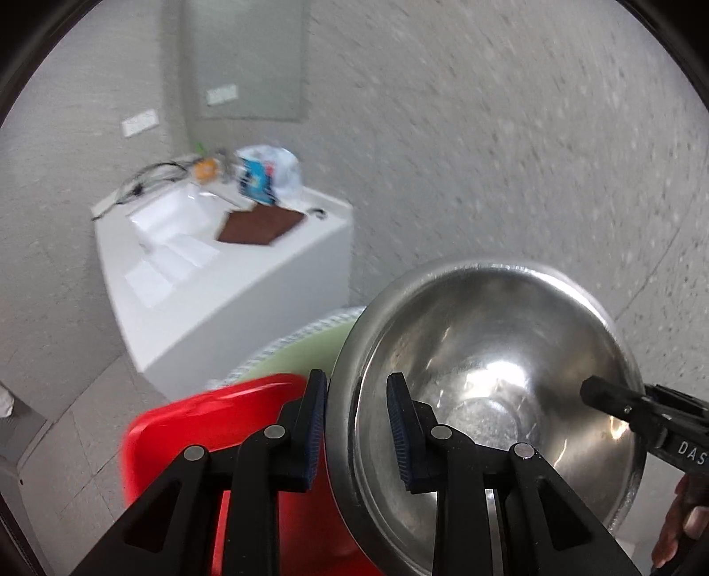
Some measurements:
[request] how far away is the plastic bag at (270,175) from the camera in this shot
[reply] 61.2 centimetres.
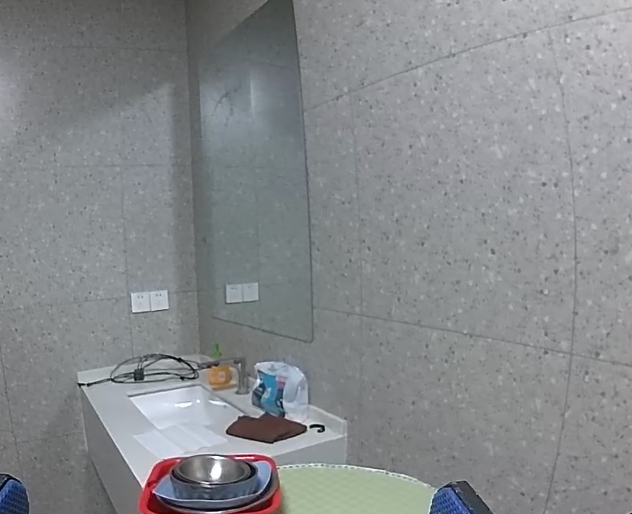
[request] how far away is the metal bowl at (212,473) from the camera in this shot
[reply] 70.2 centimetres.
